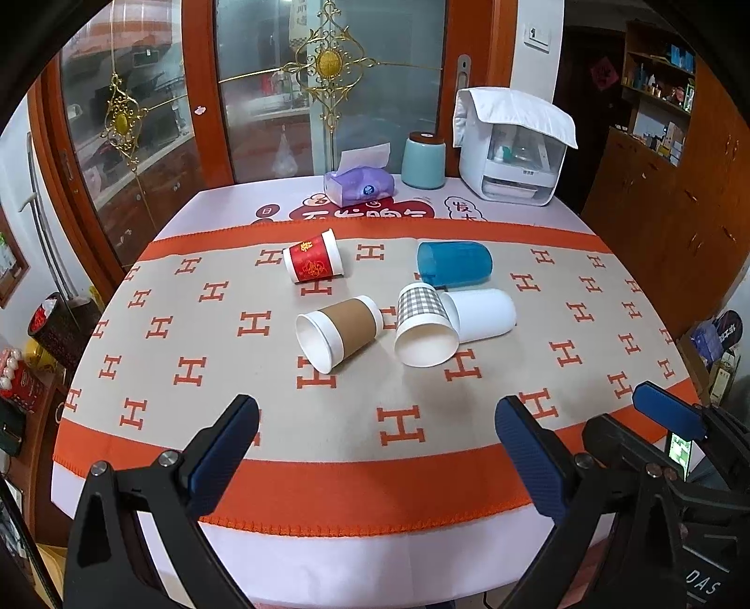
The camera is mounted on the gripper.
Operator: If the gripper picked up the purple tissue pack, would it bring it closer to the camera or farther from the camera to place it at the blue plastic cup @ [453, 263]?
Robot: closer
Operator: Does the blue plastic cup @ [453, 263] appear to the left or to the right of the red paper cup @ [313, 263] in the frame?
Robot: right
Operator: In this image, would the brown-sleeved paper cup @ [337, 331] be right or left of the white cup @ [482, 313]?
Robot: left
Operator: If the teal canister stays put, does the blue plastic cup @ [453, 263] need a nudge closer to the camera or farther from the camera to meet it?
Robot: farther
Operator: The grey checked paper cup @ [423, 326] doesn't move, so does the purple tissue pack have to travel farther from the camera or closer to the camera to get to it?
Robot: closer
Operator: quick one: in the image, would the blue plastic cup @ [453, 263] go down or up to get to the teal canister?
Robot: up
